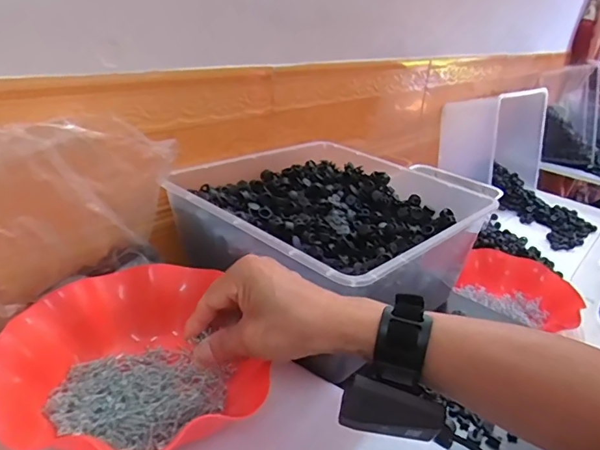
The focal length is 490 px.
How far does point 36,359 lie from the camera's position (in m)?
0.423

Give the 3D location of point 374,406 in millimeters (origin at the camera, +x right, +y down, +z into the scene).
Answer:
(52, 125, 332)

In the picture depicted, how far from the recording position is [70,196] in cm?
45.7

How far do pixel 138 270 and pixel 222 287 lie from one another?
169 mm

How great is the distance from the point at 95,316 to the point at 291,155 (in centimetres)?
35.0

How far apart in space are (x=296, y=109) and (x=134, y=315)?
1.222 ft

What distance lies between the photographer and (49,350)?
17.12 inches

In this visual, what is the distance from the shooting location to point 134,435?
1.272 ft

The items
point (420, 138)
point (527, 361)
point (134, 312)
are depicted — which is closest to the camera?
point (527, 361)

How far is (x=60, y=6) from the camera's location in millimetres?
1852

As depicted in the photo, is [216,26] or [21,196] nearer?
[21,196]

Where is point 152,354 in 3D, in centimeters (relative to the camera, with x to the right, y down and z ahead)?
(-14.0, 12.4, 47.7)

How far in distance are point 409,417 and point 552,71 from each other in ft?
5.048

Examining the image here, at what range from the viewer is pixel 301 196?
2.148 feet

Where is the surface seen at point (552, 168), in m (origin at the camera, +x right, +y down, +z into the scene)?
(0.773, -0.173, 1.438)

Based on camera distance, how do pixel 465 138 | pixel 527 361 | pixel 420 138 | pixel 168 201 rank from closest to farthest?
pixel 527 361, pixel 168 201, pixel 420 138, pixel 465 138

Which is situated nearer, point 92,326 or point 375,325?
point 375,325

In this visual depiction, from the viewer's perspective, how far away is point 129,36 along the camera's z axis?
1.803 meters

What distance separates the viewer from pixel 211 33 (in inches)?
66.46

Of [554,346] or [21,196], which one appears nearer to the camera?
[554,346]

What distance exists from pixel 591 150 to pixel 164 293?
58.16 inches

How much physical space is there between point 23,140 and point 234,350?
24.5cm

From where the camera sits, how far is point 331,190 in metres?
0.669
